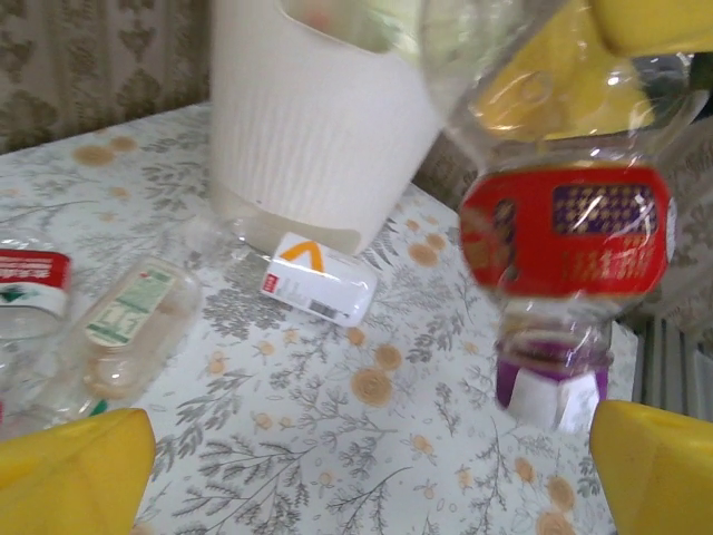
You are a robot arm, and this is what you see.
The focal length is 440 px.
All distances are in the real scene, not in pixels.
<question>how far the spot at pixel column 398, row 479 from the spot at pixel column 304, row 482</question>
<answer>Roughly 8.0 centimeters.</answer>
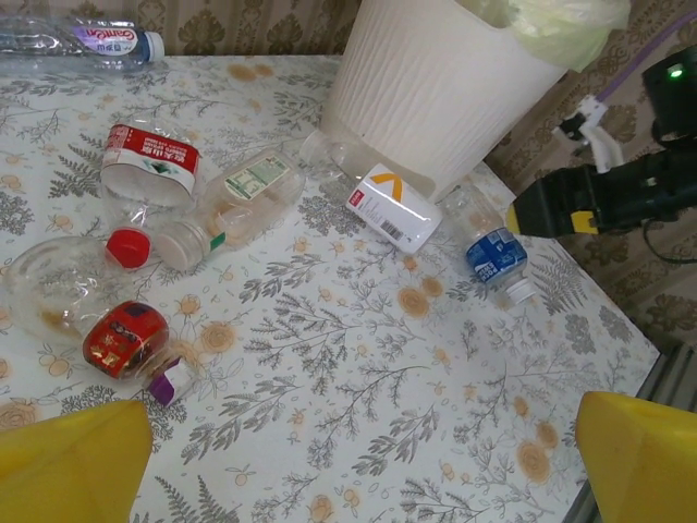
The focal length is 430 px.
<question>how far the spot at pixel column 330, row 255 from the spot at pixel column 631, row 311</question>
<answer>Roughly 56.2 centimeters.</answer>
